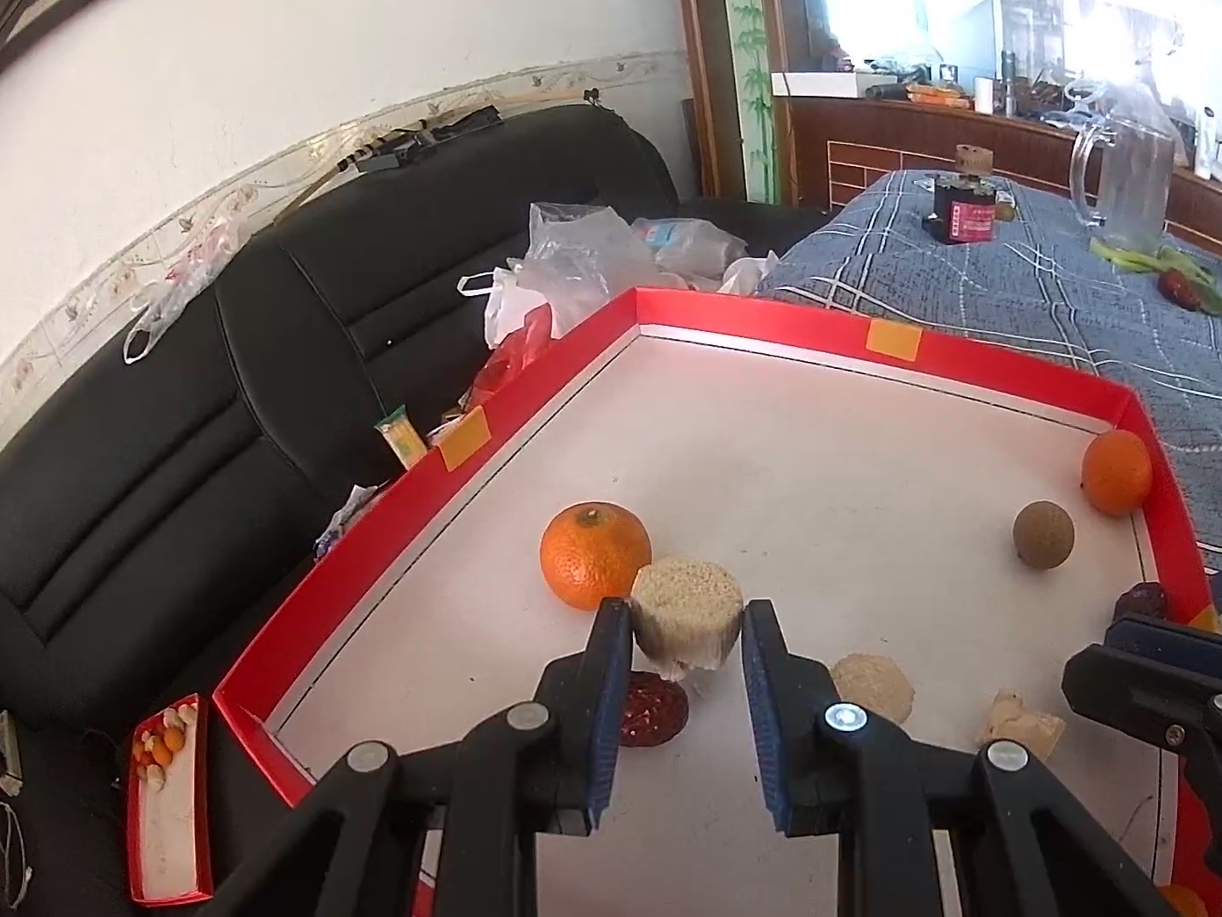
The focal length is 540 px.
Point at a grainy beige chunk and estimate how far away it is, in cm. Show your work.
Position in the image: (686, 616)
Edge pixels: (674, 559), (702, 669)
Apparent size = √((702 − 674)² + (669 − 559)²) = 114 px
Physical size ≈ 2.5 cm
Distance from the camera = focal length × physical size ÷ apparent size = 540 × 2.5 ÷ 114 = 11.8 cm
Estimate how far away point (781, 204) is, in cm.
125.1
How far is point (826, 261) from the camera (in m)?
0.346
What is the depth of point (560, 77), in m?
1.073
